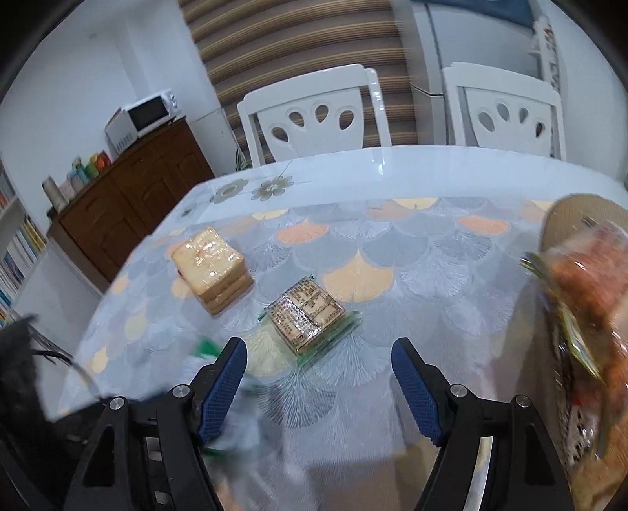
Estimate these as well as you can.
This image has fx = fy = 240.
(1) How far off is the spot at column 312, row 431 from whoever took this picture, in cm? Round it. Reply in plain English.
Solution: The depth is 13 cm.
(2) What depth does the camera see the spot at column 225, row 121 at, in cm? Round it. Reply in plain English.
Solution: Looks like 141 cm.
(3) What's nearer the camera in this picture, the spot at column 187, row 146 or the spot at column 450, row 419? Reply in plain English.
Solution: Looks like the spot at column 450, row 419.
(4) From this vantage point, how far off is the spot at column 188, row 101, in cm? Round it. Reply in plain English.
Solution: I'd estimate 122 cm.
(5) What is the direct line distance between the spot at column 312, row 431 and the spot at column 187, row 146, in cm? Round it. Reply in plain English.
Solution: I get 176 cm.
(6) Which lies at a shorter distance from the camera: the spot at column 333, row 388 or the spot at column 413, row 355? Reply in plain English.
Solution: The spot at column 413, row 355 is nearer.
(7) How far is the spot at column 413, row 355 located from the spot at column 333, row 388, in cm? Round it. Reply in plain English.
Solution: I get 7 cm.
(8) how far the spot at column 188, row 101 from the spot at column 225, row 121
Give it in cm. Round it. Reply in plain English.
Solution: Looks like 35 cm.
